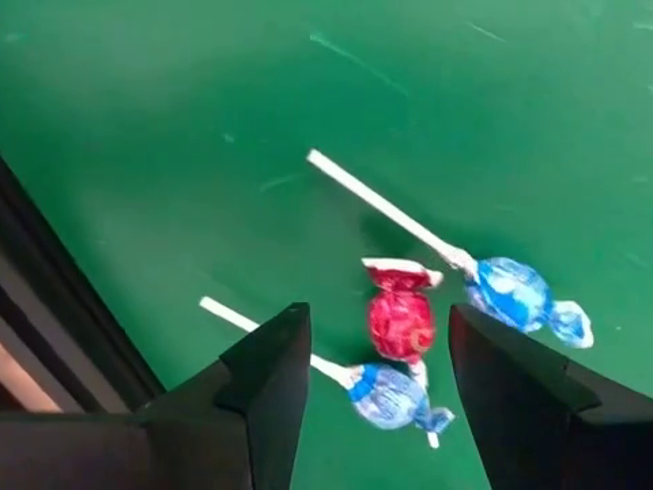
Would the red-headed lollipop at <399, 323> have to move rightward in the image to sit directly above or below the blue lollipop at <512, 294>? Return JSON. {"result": "yes"}
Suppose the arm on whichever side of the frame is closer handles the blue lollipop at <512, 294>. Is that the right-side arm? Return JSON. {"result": "yes"}
